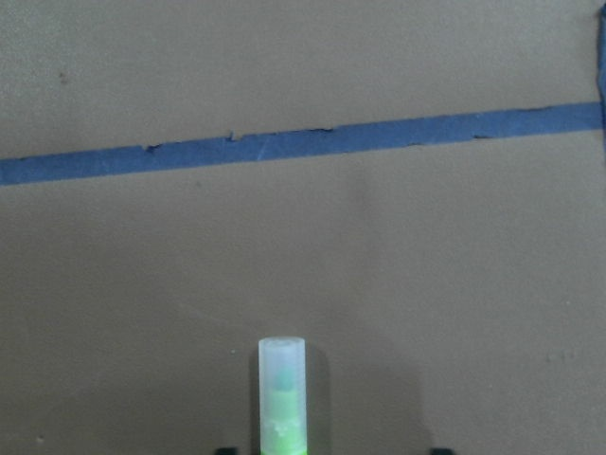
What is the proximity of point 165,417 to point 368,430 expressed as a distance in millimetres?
71

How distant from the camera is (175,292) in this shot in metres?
0.16

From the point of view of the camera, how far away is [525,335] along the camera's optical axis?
15.0 cm

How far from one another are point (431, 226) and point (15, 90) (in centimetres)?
16.0

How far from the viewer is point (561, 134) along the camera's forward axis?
0.15 meters

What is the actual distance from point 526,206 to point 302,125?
83mm

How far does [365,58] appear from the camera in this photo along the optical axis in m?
0.16

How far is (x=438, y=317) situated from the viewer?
15.2 cm

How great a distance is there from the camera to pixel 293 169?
15.7 centimetres

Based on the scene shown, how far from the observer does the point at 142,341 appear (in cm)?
15.5

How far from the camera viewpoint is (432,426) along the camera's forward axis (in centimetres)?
15.0

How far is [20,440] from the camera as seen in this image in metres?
0.15

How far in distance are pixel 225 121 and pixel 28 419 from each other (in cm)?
12.7

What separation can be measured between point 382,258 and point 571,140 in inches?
3.06

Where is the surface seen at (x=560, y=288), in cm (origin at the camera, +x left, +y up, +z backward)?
(-8.8, -2.0, -15.1)

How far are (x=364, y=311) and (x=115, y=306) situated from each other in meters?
0.09

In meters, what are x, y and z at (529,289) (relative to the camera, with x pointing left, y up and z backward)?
(-0.078, -0.020, -0.151)

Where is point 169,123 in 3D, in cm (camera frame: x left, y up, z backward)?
(4.8, 3.8, -15.9)
